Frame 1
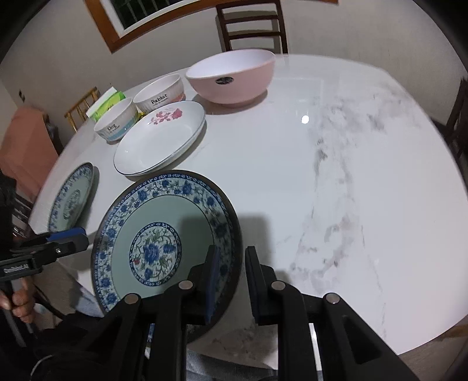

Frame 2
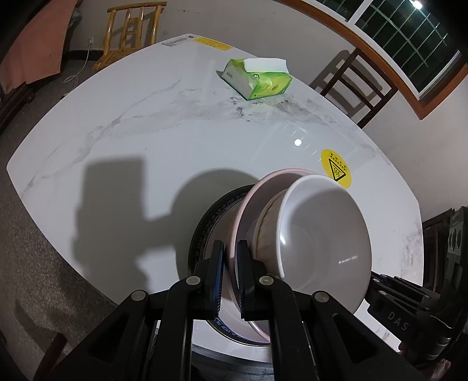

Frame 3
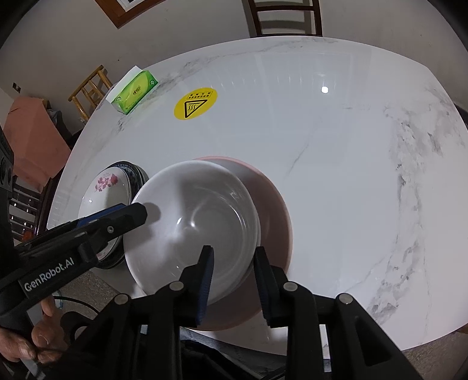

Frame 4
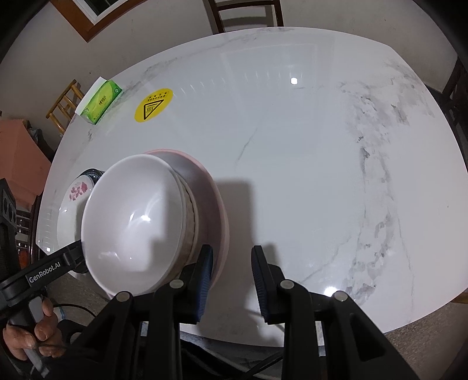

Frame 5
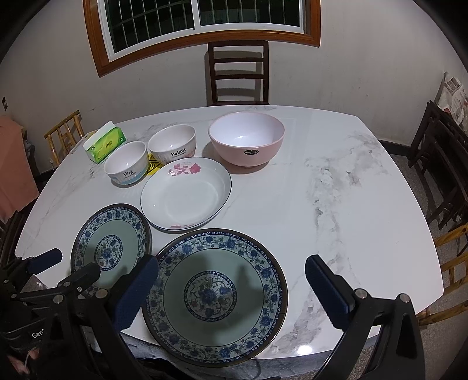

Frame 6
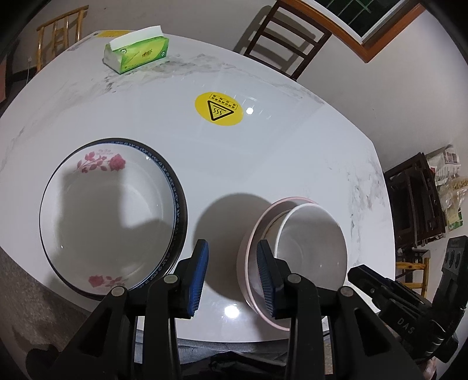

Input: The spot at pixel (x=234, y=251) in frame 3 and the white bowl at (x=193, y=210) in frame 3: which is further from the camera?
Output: white bowl at (x=193, y=210) in frame 3
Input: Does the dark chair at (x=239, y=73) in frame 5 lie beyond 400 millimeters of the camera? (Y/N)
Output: Y
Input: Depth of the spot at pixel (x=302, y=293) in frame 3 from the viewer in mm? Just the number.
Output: 67
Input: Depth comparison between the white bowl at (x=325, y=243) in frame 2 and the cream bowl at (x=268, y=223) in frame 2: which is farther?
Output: white bowl
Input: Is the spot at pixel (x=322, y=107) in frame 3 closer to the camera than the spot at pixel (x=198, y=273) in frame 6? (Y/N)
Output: N
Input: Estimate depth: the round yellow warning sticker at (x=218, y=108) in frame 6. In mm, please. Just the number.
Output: 314
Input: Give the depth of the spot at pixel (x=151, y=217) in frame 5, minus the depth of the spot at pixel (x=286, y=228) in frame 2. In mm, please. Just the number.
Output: 122
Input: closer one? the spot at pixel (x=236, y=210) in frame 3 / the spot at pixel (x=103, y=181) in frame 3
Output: spot at pixel (x=236, y=210) in frame 3
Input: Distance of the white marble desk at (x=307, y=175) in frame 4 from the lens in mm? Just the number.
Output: 193
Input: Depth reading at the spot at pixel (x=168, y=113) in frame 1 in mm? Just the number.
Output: 299
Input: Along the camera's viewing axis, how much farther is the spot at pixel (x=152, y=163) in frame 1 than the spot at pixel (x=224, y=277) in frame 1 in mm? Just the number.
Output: 115
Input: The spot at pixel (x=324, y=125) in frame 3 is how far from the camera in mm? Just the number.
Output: 242
